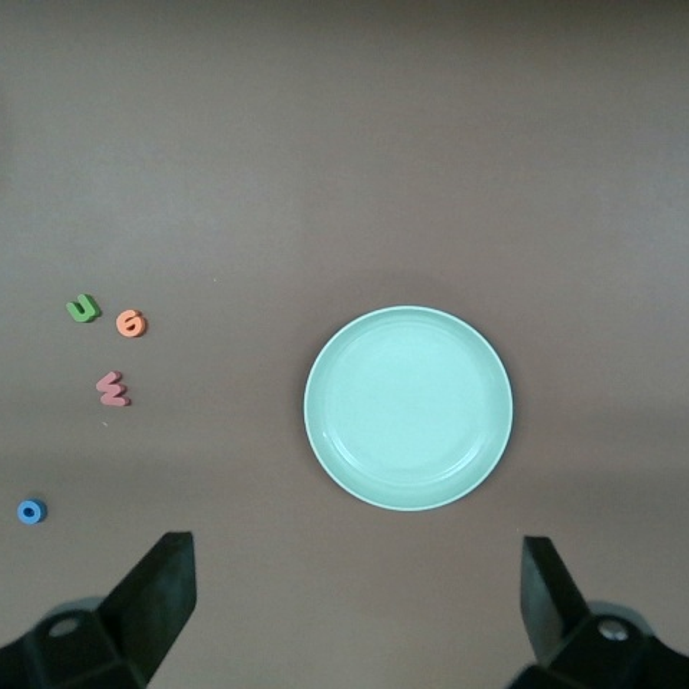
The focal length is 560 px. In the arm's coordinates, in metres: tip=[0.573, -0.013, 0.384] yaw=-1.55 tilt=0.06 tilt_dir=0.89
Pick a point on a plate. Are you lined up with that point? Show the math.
Plate: at (406, 398)
Going straight down, the gripper lands at: (402, 377)
Error right in the picture: about 0.004 m
Error up in the picture: about -0.021 m
Picture right, in the arm's axes = (cos(yaw), sin(yaw)) = (cos(-1.55), sin(-1.55)) = (0.021, -1.000)
Picture up, in the arm's axes = (-sin(yaw), cos(yaw)) = (1.000, 0.021)
Move = error right * picture right + error up * picture up = 0.004 * (0.021, -1.000) + (-0.021) * (1.000, 0.021) = (-0.021, -0.004) m
Target = tip + move = (0.573, -0.013) + (-0.021, -0.004) = (0.552, -0.017) m
Distance to move = sqrt((-0.021)^2 + (-0.004)^2) = 0.021 m
Lined up (within 0.02 m)? 0.021 >= 0.02, so no
